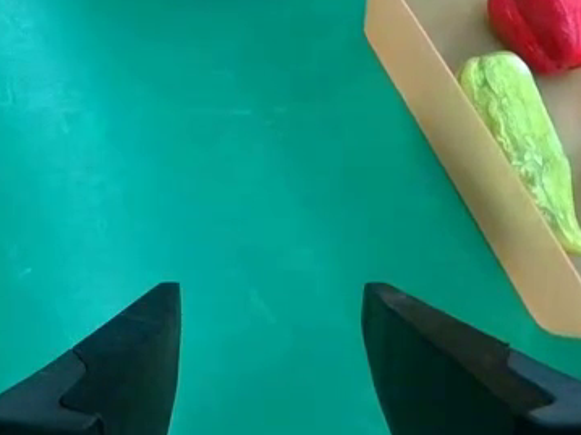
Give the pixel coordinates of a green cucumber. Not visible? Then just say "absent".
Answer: (525, 146)
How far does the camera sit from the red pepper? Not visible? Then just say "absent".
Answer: About 31.5 centimetres
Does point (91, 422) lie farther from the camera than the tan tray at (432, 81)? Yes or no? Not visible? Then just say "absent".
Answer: No
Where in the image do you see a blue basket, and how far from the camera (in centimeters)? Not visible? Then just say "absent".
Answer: absent
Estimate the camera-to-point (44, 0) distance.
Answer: About 35.5 centimetres
